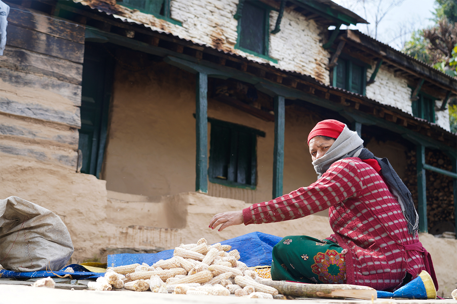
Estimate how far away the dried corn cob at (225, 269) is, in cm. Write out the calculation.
Opposite edges: (208, 269), (242, 272)
Real size ~ 22.6 cm
Apparent size = sqrt((242 - 208)**2 + (272 - 269)**2) = 34 px
Focal length ~ 380 px
Depth = focal length * real size / apparent size = 380 * 22.6 / 34 = 252.6 cm
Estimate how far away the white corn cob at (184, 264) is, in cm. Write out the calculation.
Opposite edges: (175, 256), (192, 268)
Real size ~ 15.5 cm
Apparent size = sqrt((192 - 175)**2 + (268 - 256)**2) = 21 px
Depth = focal length * real size / apparent size = 380 * 15.5 / 21 = 280.5 cm
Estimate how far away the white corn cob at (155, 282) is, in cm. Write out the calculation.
Opposite edges: (156, 274), (156, 292)
Real size ~ 11.7 cm
Apparent size = 292 - 274 = 18 px
Depth = focal length * real size / apparent size = 380 * 11.7 / 18 = 247.0 cm
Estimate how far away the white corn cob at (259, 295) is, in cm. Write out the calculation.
Opposite edges: (245, 296), (272, 297)
Real size ~ 14.4 cm
Apparent size = sqrt((272 - 245)**2 + (297 - 296)**2) = 27 px
Depth = focal length * real size / apparent size = 380 * 14.4 / 27 = 202.7 cm
